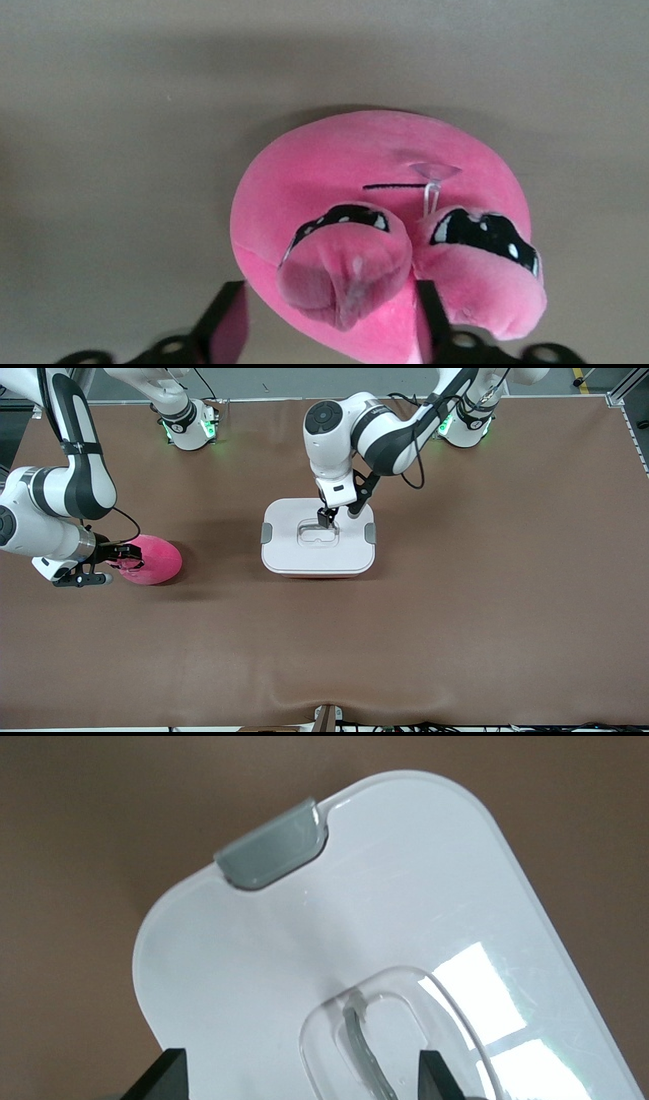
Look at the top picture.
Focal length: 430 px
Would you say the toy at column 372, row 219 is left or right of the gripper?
Right
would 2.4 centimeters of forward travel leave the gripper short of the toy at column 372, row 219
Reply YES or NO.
NO
